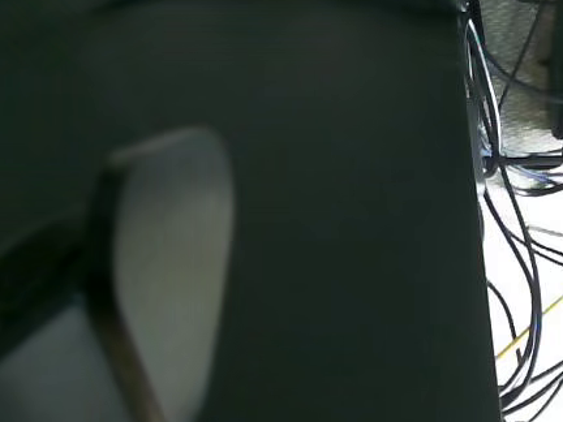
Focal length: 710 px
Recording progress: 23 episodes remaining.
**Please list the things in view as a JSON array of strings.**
["blurred gripper part", "large dark flat surface", "tangled cables", "white surface", "grey textured surface"]

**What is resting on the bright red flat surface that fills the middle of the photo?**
The flat surface in the middle is not bright red but very dark, and it appears to be bare there.

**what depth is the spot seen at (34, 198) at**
approximately 17 inches

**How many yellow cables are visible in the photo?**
There is one yellow cable visible.

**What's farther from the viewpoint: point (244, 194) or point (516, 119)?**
point (516, 119)

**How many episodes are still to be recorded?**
23 episodes

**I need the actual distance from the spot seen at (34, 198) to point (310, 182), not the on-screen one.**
approximately 6 inches

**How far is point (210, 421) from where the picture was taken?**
approximately 12 inches

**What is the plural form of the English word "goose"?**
Geese

